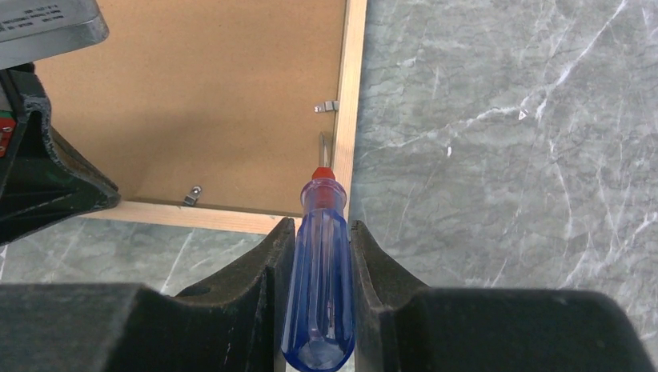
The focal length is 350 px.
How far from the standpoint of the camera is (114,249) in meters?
0.27

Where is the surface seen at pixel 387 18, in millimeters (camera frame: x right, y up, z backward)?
(51, 147, -300)

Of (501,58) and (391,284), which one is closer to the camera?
(391,284)

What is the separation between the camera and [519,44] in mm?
302

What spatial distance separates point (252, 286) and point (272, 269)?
1.4 cm

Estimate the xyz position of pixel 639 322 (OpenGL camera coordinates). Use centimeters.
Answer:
(25.5, -11.2, -27.7)

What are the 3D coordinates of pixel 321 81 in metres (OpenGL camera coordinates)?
(-0.006, 0.085, -0.281)

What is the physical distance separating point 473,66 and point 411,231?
0.507 ft

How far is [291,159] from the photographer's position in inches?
10.74

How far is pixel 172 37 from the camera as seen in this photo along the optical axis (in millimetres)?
282

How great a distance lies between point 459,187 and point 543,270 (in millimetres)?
97

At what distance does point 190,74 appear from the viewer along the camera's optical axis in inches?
10.95

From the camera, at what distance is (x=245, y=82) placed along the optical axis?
27.9 cm

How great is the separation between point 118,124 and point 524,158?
1.087 ft

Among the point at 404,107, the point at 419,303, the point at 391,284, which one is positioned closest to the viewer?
the point at 419,303

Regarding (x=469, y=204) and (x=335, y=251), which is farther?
(x=469, y=204)

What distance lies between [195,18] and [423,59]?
193 mm

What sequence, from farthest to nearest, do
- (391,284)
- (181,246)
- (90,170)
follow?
(181,246)
(90,170)
(391,284)

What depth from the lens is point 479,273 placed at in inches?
10.88

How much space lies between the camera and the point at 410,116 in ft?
0.95

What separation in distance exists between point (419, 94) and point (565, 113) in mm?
131

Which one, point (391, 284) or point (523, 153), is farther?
point (523, 153)

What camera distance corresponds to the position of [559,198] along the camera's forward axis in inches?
11.28
